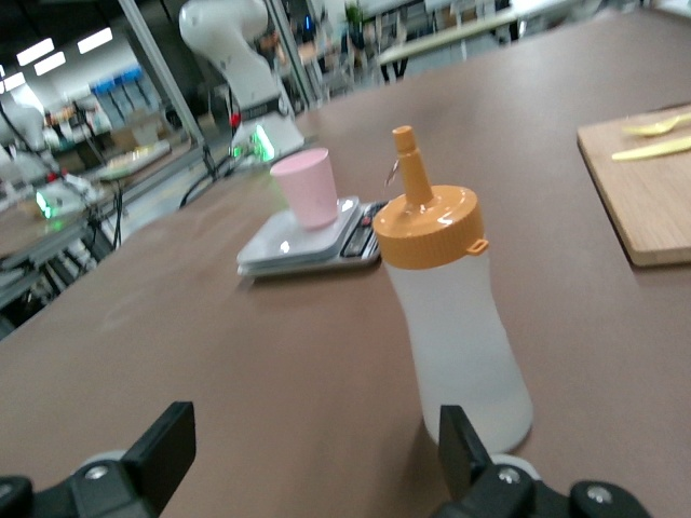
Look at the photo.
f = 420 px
From where the picture was taken, the spot at [560, 112] is about 72.4 centimeters away.
Of the spot at [85, 217] and the spot at [270, 269], the one farther from the camera is the spot at [85, 217].
The spot at [640, 165] is at a depth of 45.1 centimeters.
Along the camera's viewing axis, the spot at [357, 243] is 50.6 centimeters out.
The Euclidean distance from the spot at [319, 428] to the spot at [640, 165] measures 43.4 centimeters.
The spot at [89, 198] sits 152.2 centimeters from the camera.
